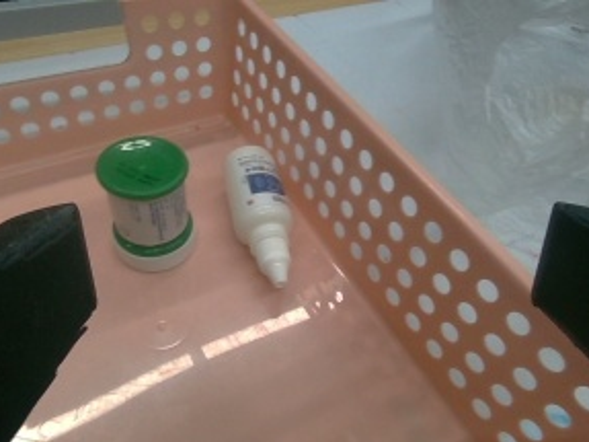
Which way, leftward or rightward in the camera's view, must the bottle at pixel column 259, row 210 be slid to knock into the jar?
leftward
Which vertical edge of the frame is not the closest one to the jar, right or left?
right
